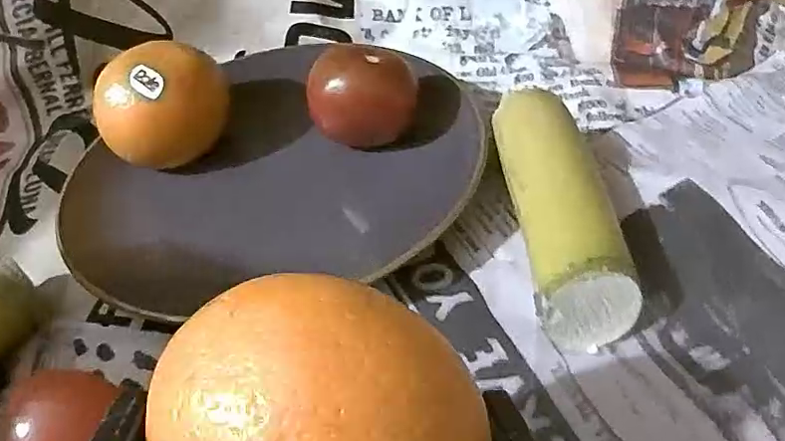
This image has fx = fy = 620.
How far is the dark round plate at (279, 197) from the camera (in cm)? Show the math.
Actual size ~ 19.3 cm
Edge pixels: (57, 219), (485, 131)
Apparent size = sqrt((485 - 57)**2 + (219 - 131)**2) = 437 px
Distance from the camera = focal length * actual size / apparent size = 620 * 19.3 / 437 = 27.4 cm
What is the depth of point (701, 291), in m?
0.190
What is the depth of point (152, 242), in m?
0.263
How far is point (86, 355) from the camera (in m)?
0.233
